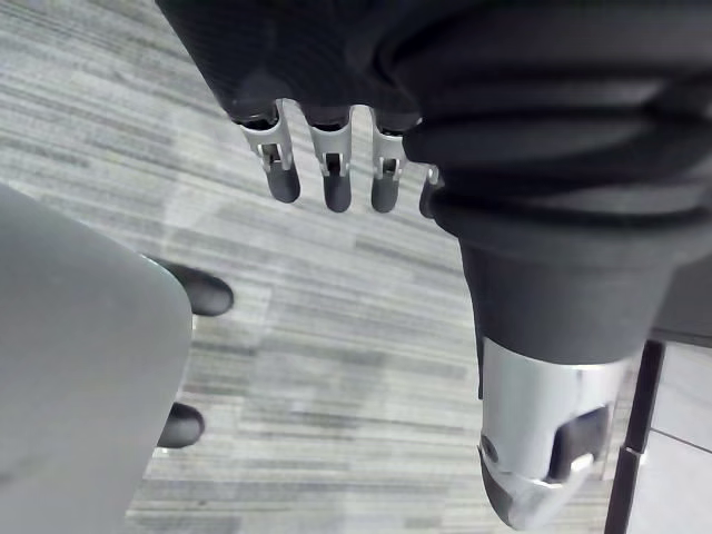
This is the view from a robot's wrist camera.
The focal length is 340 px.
1. What's farther from the viewpoint: the spot at (355,215) or the spot at (106,180)?
(A) the spot at (106,180)
(B) the spot at (355,215)
B
2. what is distance of the spot at (134,99) to the camera
(A) 52.1 cm
(B) 78.2 cm
A
3. what is distance of the spot at (261,465) to the camera
(A) 29.1 cm
(B) 59.5 cm
B
4. How far does the camera sit from the spot at (231,253)?
(A) 57.1 cm
(B) 30.6 cm
A
5. Camera distance of the spot at (310,78)?
(A) 7.7 cm
(B) 4.4 cm
A
